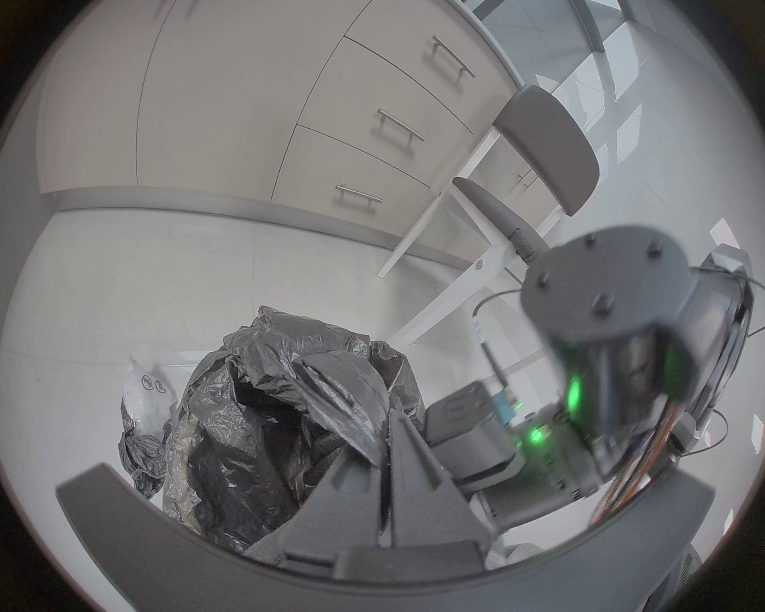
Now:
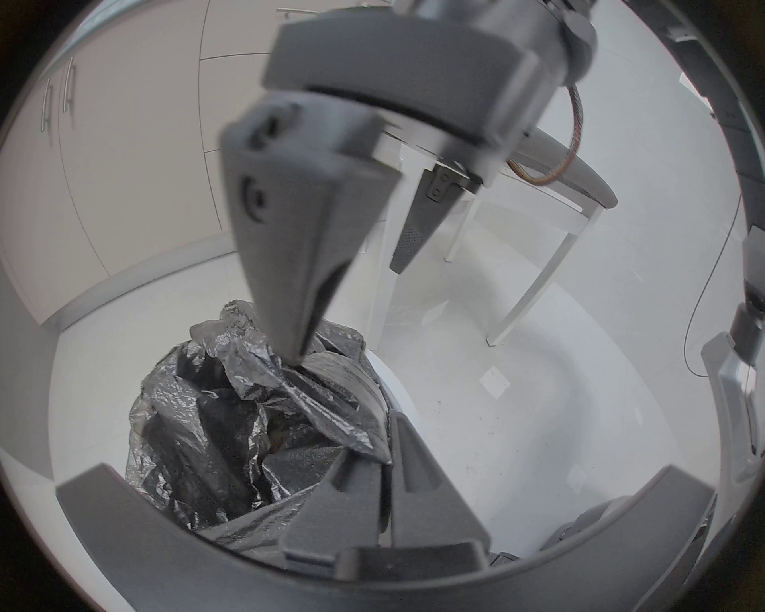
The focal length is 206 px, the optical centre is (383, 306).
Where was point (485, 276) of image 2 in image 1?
[469, 338]
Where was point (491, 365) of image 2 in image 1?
hidden
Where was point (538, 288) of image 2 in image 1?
[513, 371]
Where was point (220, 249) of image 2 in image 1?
[255, 213]
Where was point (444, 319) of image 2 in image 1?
[428, 364]
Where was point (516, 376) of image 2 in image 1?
hidden
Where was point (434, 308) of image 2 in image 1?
[423, 352]
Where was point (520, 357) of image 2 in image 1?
hidden
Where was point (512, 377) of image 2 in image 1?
hidden
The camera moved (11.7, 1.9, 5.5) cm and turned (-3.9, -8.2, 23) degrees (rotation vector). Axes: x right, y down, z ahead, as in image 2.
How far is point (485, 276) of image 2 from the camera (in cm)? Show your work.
Same point in image 1: (469, 338)
Lens distortion: too large to triangulate
Depth by eye ≈ 75.0 cm
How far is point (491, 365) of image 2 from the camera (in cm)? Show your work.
Same point in image 1: hidden, so can't triangulate
Depth by eye ≈ 48.9 cm
